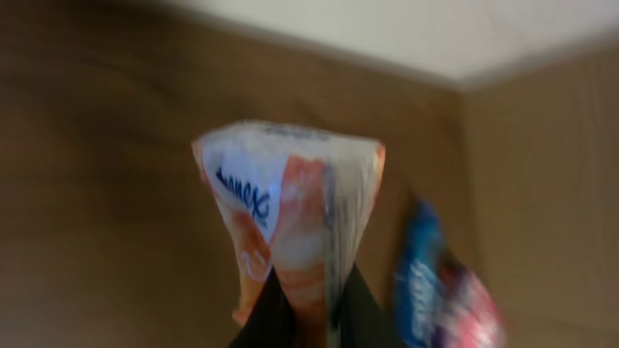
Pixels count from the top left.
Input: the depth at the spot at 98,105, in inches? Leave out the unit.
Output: 8
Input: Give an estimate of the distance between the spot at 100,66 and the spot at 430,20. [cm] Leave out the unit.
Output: 32
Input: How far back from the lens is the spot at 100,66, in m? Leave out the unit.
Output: 0.21
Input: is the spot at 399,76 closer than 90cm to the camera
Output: yes
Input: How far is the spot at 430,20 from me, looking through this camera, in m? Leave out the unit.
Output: 0.35
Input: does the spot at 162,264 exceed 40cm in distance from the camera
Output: no
